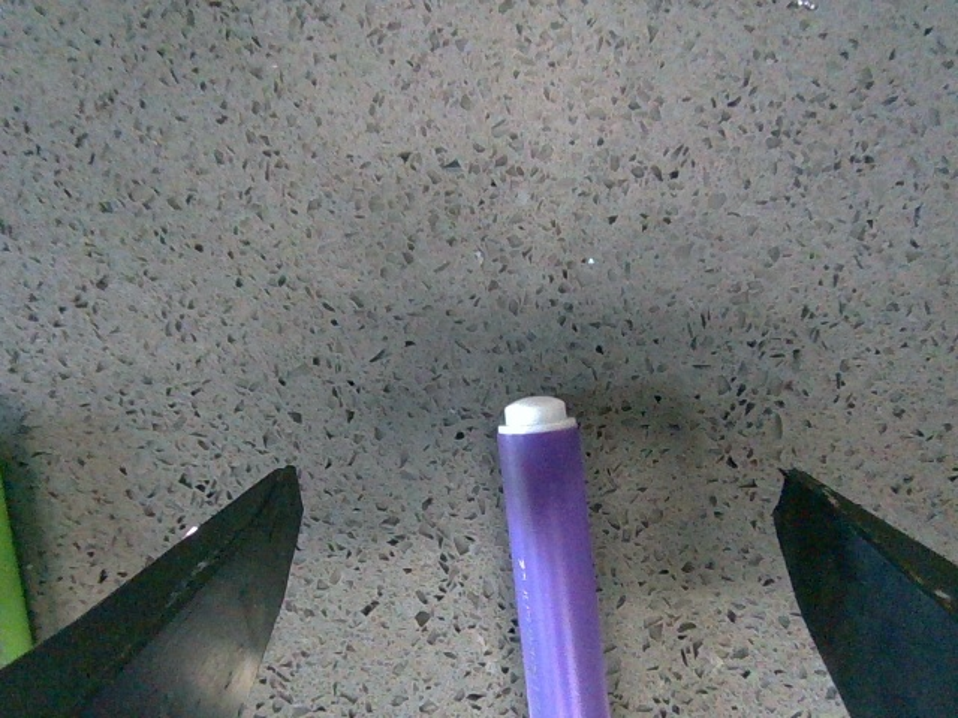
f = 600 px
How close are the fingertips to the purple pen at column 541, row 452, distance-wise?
1 centimeter
